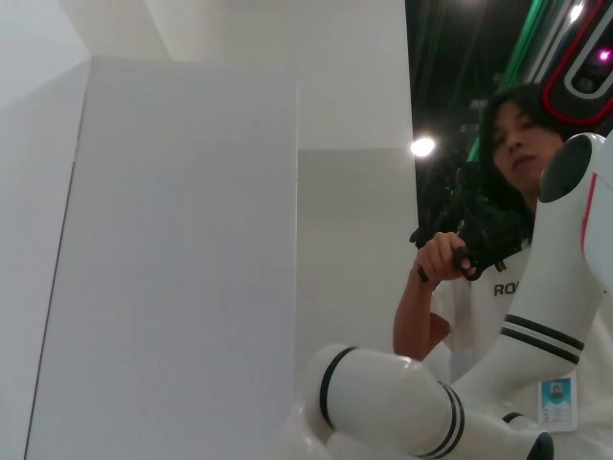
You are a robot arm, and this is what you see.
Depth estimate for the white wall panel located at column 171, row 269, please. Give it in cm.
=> 96.8 cm
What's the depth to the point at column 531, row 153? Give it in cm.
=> 112.8 cm
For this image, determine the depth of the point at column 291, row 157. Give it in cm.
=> 108.4 cm
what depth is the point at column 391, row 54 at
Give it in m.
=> 2.412 m
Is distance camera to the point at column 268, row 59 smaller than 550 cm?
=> Yes
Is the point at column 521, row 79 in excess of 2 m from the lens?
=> Yes
